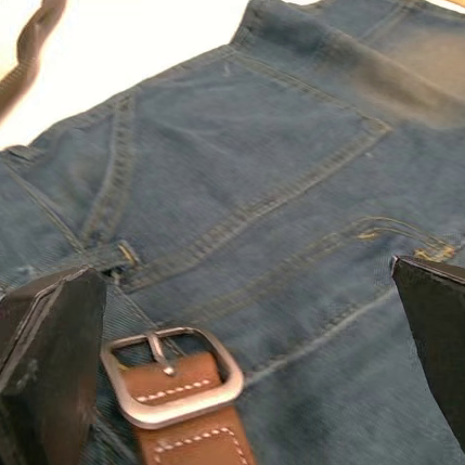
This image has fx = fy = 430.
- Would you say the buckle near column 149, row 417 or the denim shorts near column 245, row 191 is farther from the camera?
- the denim shorts
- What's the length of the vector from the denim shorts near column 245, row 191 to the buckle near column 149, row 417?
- Approximately 14.2 centimetres.
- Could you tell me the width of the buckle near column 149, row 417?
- Best guess: 3.9 centimetres.
